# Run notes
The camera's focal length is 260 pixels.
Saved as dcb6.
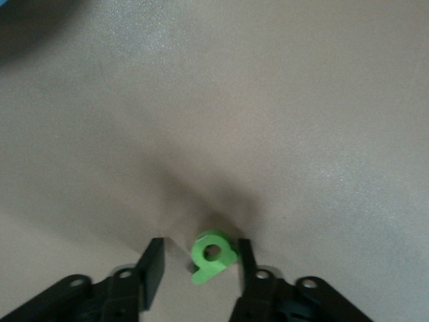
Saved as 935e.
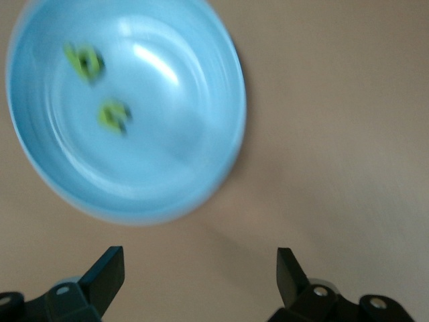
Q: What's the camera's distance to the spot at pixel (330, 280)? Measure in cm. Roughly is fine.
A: 25
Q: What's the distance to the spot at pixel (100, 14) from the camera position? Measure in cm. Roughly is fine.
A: 20
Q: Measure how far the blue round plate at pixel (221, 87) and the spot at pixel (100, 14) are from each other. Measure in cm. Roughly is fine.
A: 11
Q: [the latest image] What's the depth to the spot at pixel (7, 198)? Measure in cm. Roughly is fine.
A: 26
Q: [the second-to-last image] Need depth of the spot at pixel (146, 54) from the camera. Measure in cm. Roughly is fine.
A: 14
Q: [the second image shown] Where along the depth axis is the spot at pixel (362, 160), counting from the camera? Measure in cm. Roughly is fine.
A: 22
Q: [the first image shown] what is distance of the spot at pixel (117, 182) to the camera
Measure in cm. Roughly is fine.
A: 15
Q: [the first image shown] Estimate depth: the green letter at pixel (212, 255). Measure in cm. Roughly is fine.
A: 15
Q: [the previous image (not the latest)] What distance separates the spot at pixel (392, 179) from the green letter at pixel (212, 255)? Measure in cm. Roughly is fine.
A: 11
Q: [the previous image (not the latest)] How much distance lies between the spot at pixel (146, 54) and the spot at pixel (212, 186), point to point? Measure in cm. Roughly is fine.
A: 8
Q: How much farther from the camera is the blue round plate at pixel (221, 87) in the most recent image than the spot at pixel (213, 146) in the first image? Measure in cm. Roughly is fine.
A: 6
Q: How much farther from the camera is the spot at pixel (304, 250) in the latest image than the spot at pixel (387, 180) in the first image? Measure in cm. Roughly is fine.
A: 10
